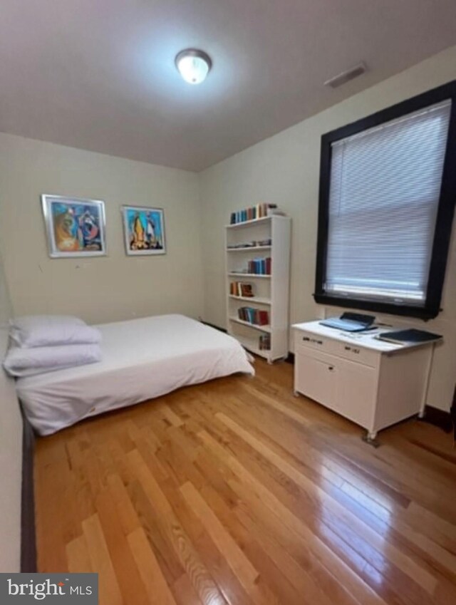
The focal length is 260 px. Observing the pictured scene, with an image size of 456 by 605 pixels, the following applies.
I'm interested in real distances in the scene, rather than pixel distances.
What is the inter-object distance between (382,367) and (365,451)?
54 centimetres

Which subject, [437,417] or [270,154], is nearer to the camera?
[437,417]

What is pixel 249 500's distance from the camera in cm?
134

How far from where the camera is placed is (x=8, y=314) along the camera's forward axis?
2.59 m

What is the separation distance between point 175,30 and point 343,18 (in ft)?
3.17

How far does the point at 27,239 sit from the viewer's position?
298 cm

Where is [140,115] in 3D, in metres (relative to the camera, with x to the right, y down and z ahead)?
(-0.82, -1.75, 2.48)

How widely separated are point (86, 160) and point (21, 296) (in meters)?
1.79

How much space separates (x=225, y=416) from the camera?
206 cm

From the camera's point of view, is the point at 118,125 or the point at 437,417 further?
the point at 118,125

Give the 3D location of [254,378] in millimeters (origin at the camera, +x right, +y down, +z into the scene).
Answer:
(272, 769, 2699)

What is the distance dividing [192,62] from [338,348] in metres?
2.21

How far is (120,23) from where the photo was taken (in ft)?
4.95

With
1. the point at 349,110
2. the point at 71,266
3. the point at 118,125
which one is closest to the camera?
the point at 349,110

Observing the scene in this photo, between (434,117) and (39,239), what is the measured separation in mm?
3826

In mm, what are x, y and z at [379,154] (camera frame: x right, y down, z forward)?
(1218, -1186, 2131)

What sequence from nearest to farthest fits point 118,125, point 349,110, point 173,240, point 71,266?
point 349,110 < point 118,125 < point 71,266 < point 173,240

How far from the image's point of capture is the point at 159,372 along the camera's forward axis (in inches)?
85.4

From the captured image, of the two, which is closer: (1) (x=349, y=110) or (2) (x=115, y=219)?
(1) (x=349, y=110)

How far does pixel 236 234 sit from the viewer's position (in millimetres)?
3580

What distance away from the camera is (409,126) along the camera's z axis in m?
1.94

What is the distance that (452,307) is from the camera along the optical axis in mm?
1829

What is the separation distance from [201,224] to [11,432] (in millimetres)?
3599
